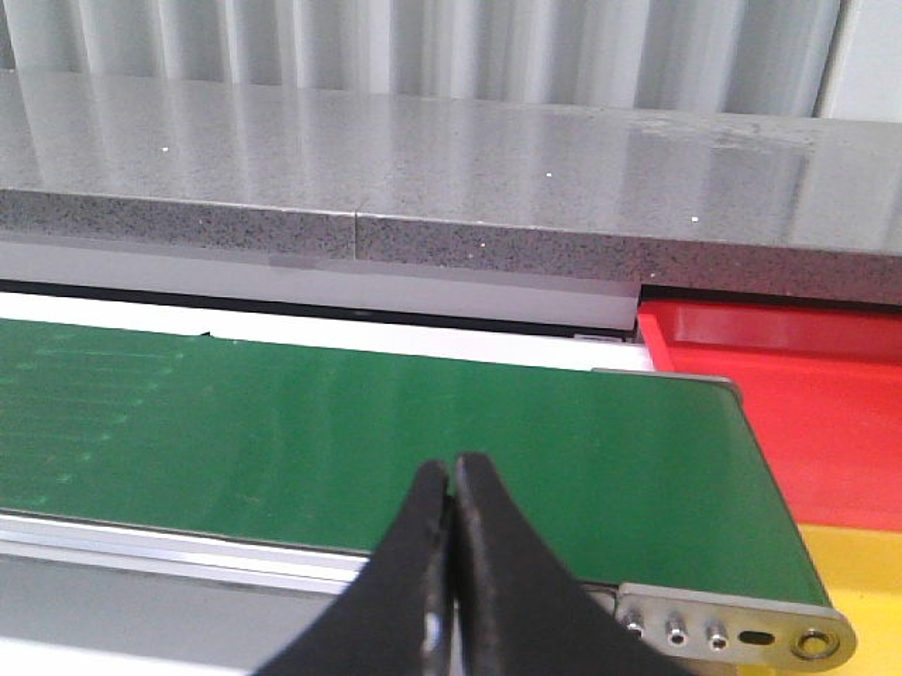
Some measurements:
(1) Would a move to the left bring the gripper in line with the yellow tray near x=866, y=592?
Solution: No
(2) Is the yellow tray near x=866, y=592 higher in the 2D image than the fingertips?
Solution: No.
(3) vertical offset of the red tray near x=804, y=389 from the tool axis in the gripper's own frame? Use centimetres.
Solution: It's 14.3 centimetres down.
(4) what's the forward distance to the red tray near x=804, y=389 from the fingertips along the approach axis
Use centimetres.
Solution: Close to 33.7 centimetres.
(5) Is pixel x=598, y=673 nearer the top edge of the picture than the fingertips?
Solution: No.
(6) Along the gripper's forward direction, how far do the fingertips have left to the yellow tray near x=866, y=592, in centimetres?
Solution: About 15.6 centimetres, forward only.
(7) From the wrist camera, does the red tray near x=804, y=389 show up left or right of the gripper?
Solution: Should be right.
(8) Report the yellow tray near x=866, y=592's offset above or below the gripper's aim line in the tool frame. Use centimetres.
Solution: It's 15.9 centimetres down.
